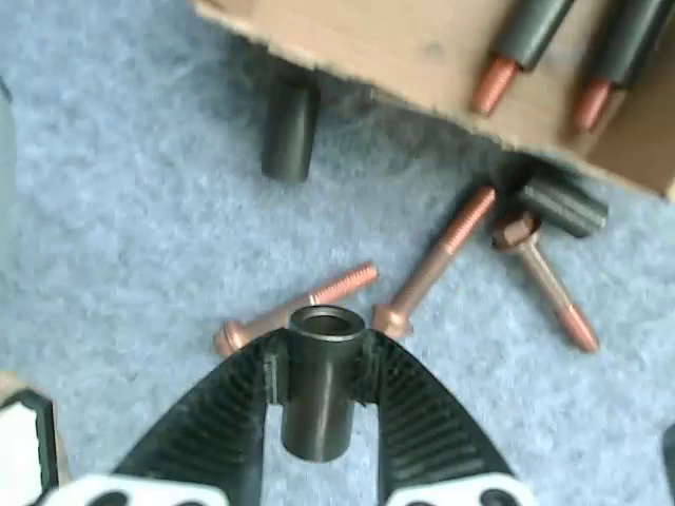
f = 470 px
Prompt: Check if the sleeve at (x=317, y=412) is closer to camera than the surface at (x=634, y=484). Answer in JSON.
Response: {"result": true}

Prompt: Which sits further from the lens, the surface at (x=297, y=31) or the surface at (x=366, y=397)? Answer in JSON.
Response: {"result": "surface at (x=297, y=31)"}

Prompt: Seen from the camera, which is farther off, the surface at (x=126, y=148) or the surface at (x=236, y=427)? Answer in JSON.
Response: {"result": "surface at (x=126, y=148)"}

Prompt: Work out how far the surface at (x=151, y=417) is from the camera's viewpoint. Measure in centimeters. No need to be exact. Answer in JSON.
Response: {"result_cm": 23}

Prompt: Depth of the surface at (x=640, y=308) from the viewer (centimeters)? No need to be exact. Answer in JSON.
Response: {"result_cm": 20}

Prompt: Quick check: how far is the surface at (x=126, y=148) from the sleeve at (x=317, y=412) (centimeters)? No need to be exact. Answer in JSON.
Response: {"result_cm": 14}

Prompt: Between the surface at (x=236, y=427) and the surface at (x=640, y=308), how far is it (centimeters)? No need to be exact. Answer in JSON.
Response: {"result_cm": 19}

